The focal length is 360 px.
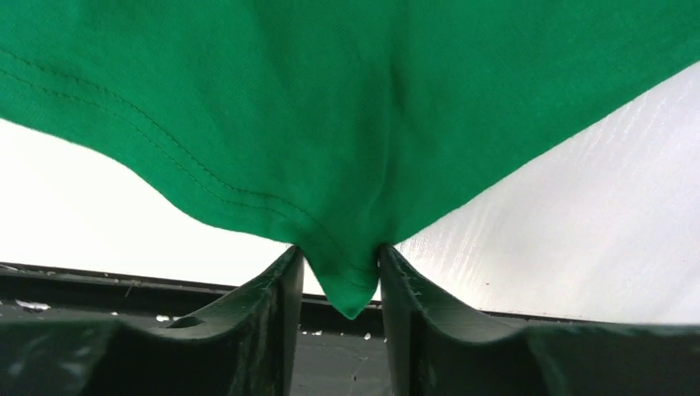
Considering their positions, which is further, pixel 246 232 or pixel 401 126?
pixel 246 232

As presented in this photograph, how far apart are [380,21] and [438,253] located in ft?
0.31

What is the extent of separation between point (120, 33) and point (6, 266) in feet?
0.42

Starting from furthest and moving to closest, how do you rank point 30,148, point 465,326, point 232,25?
point 30,148 > point 232,25 > point 465,326

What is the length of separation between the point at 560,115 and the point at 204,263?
5.78 inches

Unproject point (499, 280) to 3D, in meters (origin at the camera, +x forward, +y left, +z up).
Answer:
(0.160, -0.067, -0.036)

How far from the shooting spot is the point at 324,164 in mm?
122

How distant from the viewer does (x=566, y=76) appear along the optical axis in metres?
0.11

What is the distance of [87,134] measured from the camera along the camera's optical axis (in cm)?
11.3

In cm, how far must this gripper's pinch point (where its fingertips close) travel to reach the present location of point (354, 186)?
3.5

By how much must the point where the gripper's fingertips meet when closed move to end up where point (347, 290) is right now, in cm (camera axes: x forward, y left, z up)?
(0.2, -0.3, -1.8)

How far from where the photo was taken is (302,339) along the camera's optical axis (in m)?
0.18

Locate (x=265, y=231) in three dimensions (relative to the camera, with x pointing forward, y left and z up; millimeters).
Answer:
(139, 33, -12)

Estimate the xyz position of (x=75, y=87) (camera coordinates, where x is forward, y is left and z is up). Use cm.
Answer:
(10.4, 8.1, 3.3)

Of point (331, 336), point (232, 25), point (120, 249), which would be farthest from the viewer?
point (331, 336)

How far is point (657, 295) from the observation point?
0.549 ft

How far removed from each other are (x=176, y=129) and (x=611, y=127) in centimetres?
14.4

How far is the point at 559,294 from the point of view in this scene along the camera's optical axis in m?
0.17

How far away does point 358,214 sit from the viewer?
132 mm

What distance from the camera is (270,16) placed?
0.10 metres

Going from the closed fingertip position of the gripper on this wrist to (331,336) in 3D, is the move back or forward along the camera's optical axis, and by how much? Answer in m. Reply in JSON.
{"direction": "forward", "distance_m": 0.032}

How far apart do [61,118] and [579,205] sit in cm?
18.2

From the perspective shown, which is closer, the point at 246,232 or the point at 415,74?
the point at 415,74

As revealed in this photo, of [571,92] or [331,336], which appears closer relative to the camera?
[571,92]

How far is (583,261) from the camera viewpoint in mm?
154

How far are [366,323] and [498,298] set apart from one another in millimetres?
64

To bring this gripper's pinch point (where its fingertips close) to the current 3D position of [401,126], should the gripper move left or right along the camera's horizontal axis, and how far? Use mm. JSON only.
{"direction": "right", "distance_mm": 20}
